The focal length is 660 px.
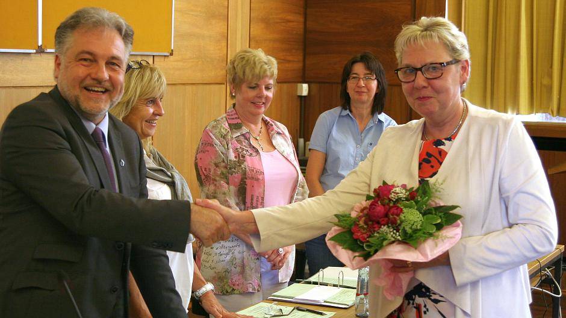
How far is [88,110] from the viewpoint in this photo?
5.98ft

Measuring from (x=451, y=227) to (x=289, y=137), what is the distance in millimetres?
1899

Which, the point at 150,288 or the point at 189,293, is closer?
the point at 150,288

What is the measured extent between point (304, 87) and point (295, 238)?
4.64m

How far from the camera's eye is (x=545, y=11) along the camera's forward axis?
5965 mm

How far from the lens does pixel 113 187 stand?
186 centimetres

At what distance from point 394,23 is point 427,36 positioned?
4439mm

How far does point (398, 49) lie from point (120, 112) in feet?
3.82

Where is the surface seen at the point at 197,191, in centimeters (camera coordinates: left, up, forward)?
(68, -26, 528)

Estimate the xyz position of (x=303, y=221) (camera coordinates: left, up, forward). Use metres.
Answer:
(-0.07, -0.21, 2.28)

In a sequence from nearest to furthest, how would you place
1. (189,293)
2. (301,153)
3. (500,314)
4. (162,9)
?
1. (500,314)
2. (189,293)
3. (162,9)
4. (301,153)

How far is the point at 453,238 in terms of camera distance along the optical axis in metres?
1.84

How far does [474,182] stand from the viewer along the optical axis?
1984mm

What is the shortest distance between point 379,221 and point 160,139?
10.4 feet

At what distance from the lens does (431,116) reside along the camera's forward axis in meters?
2.17

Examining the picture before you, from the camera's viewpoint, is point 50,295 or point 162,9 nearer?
point 50,295

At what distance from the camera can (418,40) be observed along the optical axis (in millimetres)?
2137

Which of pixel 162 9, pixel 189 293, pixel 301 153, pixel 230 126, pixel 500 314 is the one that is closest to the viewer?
pixel 500 314

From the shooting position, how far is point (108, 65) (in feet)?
6.27

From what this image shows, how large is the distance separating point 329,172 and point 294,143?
7.97 ft

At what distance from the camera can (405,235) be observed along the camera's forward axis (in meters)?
1.83

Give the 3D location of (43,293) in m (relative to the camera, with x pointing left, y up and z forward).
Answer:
(0.58, -0.33, 1.61)
